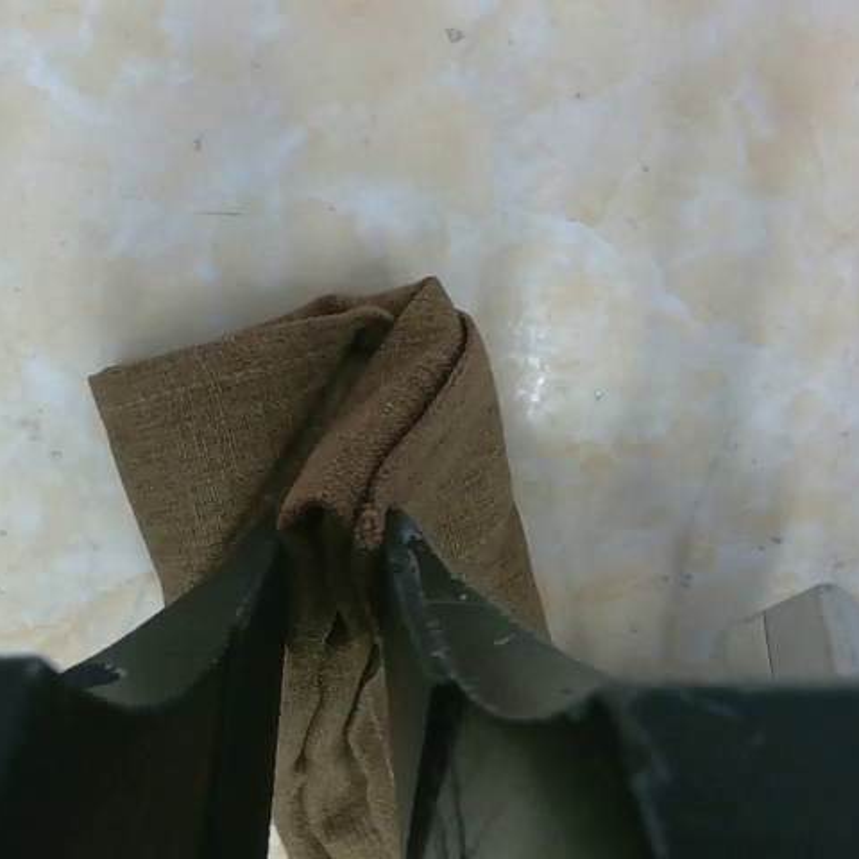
The cloth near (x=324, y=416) sits 32 millimetres from the gripper's fingertips.
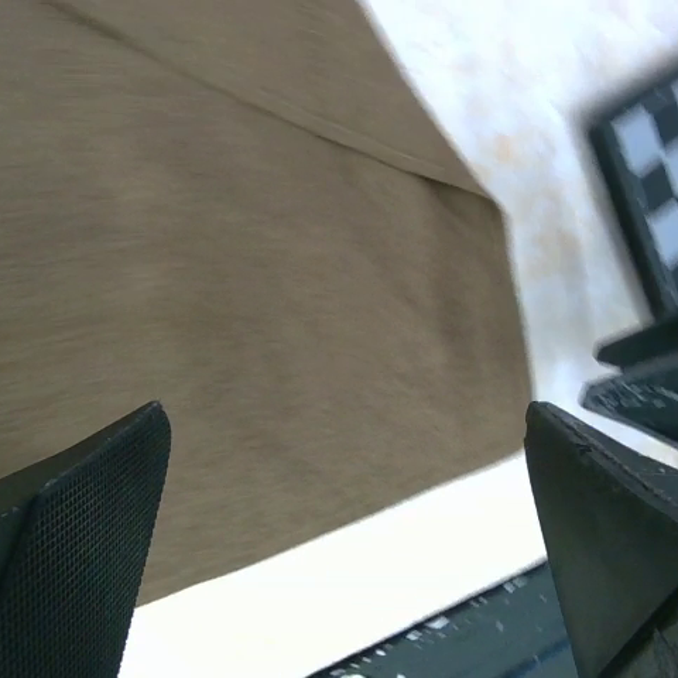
The cloth near (x=149, y=205) sits 189 millimetres from the gripper's fingertips.
